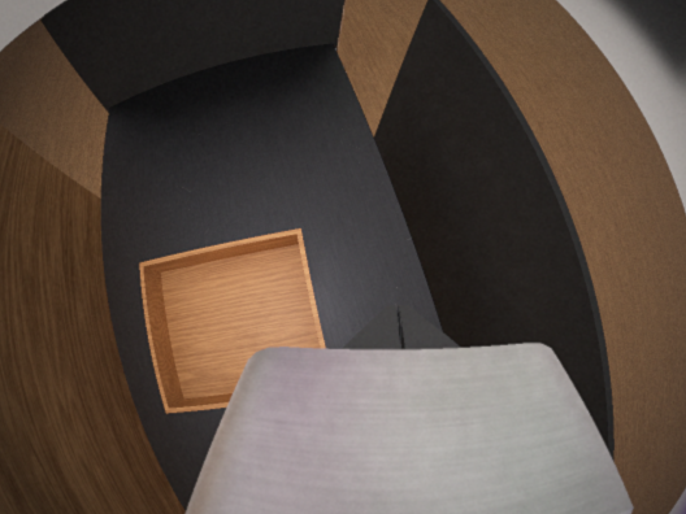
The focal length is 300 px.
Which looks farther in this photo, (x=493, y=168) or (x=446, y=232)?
(x=446, y=232)

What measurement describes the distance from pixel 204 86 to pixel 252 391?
628mm

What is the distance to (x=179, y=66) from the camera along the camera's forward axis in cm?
46.5

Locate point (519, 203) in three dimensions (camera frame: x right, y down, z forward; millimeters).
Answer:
(314, -99, 460)

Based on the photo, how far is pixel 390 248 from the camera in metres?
0.460

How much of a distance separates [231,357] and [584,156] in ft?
7.970

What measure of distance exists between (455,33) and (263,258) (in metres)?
0.566

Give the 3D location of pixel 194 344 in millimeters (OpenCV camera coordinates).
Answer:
(-226, 130, 396)

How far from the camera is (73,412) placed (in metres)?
0.409

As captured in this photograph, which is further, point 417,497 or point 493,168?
point 493,168

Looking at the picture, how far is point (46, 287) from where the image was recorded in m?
0.451

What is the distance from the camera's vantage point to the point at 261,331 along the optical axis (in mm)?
412

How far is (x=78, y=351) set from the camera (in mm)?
512

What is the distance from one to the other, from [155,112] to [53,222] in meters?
0.433

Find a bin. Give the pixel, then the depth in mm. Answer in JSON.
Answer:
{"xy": [225, 314], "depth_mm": 411}

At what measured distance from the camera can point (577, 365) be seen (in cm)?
38.1

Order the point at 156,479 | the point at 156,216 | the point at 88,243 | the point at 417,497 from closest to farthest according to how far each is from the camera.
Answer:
the point at 417,497 → the point at 156,216 → the point at 156,479 → the point at 88,243

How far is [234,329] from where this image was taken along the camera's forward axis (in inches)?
16.06
